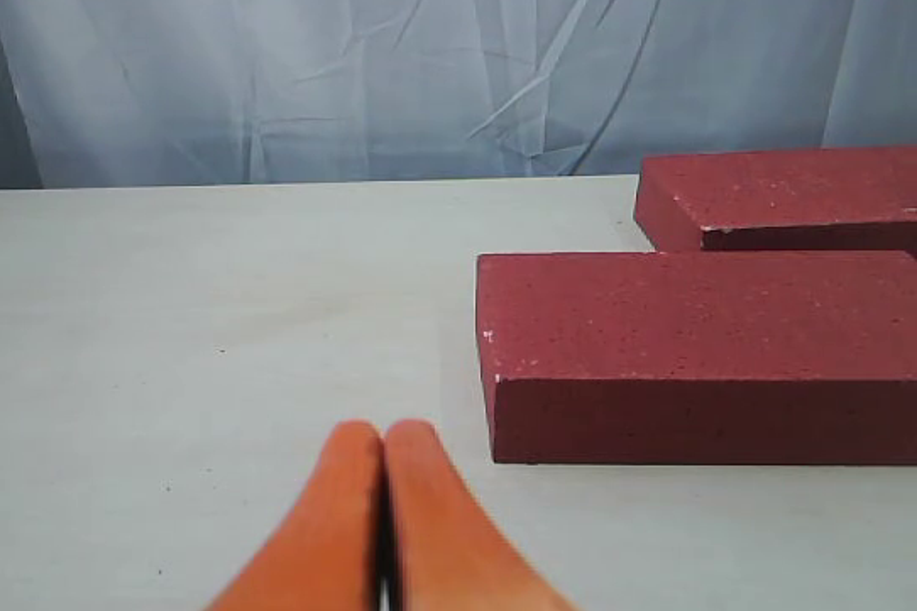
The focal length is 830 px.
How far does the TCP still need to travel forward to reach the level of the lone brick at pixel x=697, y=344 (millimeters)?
Approx. 251 millimeters
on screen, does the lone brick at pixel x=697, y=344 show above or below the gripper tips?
Above
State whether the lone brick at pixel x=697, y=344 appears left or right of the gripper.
Right
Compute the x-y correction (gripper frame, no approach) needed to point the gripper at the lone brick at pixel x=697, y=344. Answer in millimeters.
Right: 149 millimeters, then down: 99 millimeters
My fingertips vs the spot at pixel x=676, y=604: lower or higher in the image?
Higher
